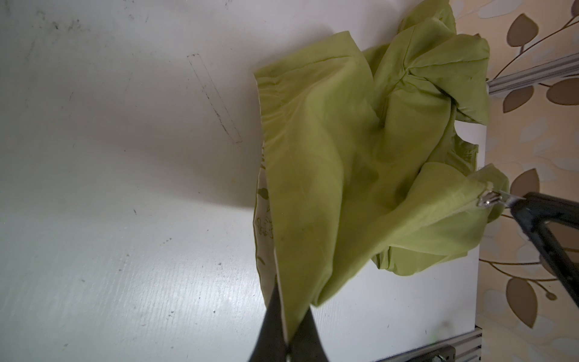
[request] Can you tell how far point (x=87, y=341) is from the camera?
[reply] 15.5 centimeters or so.
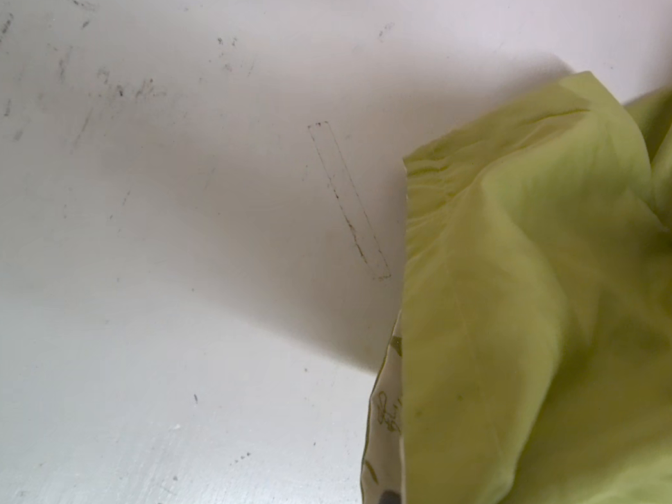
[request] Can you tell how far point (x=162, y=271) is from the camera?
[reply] 22.1 centimeters or so.
